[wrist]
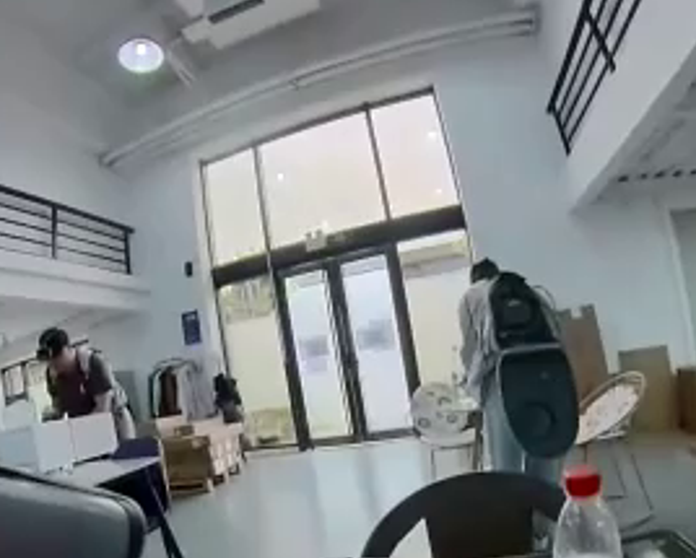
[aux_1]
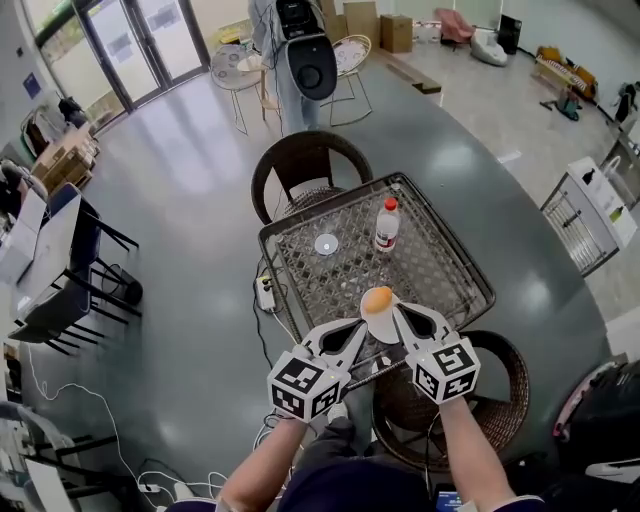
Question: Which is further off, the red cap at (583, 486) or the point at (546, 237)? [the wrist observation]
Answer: the point at (546, 237)

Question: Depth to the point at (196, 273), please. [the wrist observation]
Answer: around 4.94 m

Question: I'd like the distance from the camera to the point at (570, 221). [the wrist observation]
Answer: around 3.99 m

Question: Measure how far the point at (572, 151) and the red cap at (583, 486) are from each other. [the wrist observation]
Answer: around 4.16 m

